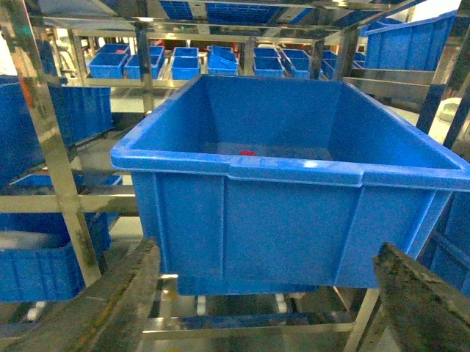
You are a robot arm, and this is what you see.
Input: How far ahead, along the approach direction, is the dim blue bin at (x=343, y=180) from the gripper fingers, in meters? A rough figure will do. Just the number.
Output: 0.14
Input: Is the closest approach of the TCP's axis to the dim blue bin at (x=343, y=180) within 0.05 meters?
Output: no
